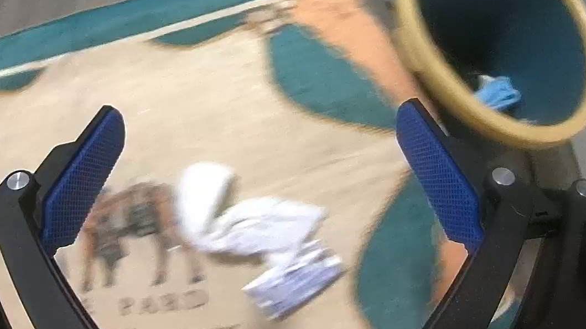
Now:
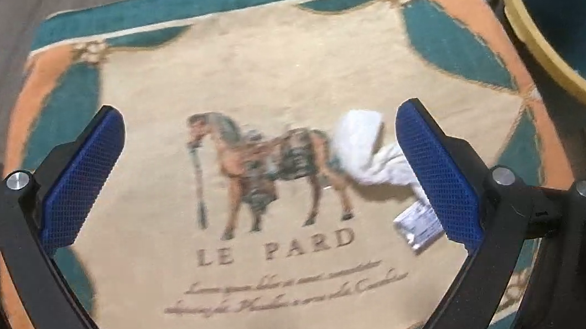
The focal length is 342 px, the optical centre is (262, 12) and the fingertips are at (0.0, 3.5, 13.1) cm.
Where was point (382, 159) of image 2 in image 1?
[226, 223]
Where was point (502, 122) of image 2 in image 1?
[385, 175]
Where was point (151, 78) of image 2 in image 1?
[14, 124]
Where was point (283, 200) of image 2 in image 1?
[133, 257]
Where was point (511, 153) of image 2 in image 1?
[396, 213]
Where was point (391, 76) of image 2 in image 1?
[247, 121]
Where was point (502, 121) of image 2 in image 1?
[384, 173]
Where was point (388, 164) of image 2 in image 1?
[233, 229]
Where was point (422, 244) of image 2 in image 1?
[282, 313]
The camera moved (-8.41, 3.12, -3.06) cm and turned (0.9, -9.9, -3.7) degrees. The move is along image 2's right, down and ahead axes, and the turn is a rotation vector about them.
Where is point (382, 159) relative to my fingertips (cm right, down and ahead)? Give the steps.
Same point in image 1: (226, 223)
Lens distortion: too large to triangulate
Depth ≈ 21.7 cm
Right of the camera ≈ 8.6 cm
Down from the camera ≈ 10.5 cm
From the fingertips = (right, down, depth) − fingertips = (8.6, 10.5, 21.7) − (0.0, 3.5, 13.1) = (8.6, 7.0, 8.6) cm
Would closing now pinch that exact spot? no
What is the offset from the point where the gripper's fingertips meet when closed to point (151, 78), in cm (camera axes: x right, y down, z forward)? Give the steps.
Same point in image 1: (14, 124)
Lens distortion: too large to triangulate
Depth ≈ 30.0 cm
Right of the camera ≈ -10.2 cm
Down from the camera ≈ 6.1 cm
From the fingertips = (right, down, depth) − fingertips = (-10.2, 6.1, 30.0) − (0.0, 3.5, 13.1) = (-10.2, 2.6, 16.9) cm
Would closing now pinch that exact spot? no
